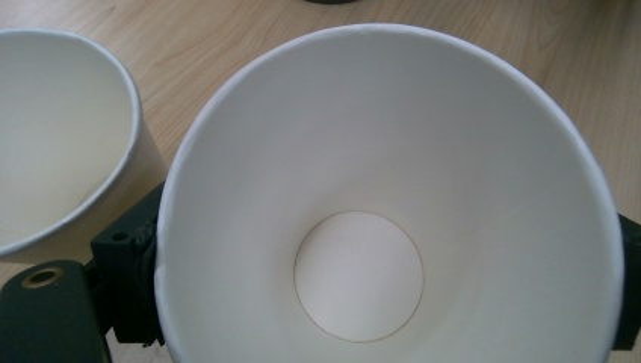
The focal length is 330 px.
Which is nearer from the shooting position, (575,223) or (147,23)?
(575,223)

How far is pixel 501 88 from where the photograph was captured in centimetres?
7.3

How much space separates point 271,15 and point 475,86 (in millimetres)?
202

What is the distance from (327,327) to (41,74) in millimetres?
138

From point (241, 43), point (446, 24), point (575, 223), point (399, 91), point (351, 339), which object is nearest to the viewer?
point (575, 223)

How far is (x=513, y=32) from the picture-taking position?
0.25 metres

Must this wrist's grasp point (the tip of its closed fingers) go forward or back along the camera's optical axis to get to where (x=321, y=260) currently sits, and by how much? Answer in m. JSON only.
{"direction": "forward", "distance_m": 0.026}

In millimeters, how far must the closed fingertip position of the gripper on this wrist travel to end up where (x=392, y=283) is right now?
43

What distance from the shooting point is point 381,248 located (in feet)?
0.45

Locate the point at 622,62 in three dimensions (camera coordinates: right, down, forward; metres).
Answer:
(0.234, -0.091, 0.251)

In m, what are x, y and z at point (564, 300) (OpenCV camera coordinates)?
(0.049, 0.024, 0.065)

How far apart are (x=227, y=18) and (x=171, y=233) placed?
0.694ft

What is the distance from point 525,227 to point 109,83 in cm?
13.4

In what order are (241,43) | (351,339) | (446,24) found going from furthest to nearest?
(446,24)
(241,43)
(351,339)

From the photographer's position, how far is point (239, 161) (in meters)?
0.09

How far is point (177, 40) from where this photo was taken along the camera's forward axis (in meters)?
0.22

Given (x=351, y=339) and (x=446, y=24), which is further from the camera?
(x=446, y=24)

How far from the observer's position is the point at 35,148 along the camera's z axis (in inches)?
5.10

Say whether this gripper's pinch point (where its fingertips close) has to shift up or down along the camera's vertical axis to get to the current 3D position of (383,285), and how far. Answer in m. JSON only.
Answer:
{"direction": "down", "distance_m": 0.035}

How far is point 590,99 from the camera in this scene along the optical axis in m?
0.23

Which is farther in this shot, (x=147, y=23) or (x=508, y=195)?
(x=147, y=23)

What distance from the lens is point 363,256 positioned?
5.39 inches

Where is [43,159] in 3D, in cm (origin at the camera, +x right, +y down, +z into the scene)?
(-11.4, -0.9, 13.4)

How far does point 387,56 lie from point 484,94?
2.5 centimetres

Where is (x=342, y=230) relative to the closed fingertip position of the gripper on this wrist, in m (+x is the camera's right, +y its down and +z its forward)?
(-0.001, 0.015, 0.029)

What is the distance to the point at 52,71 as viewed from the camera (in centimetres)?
11.2

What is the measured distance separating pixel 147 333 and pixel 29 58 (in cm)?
10.2
